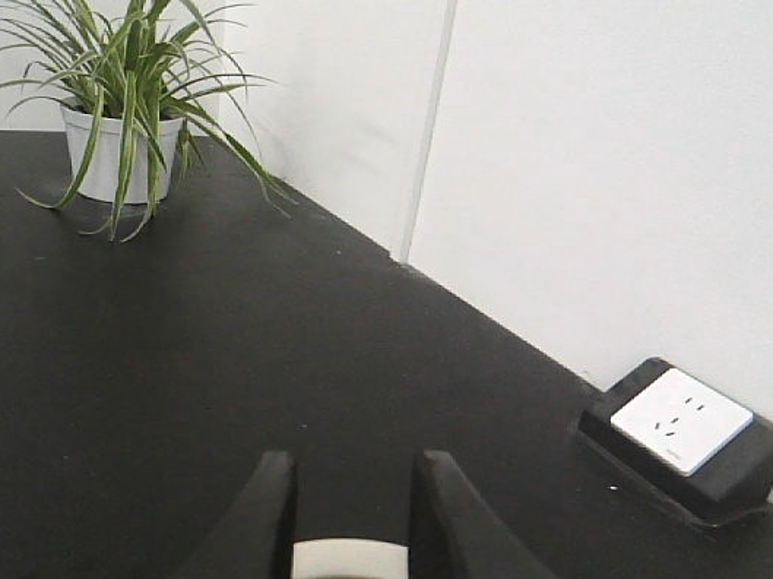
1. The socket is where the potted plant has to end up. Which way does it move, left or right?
right
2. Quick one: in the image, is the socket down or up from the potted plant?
down
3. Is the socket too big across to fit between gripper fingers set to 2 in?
yes
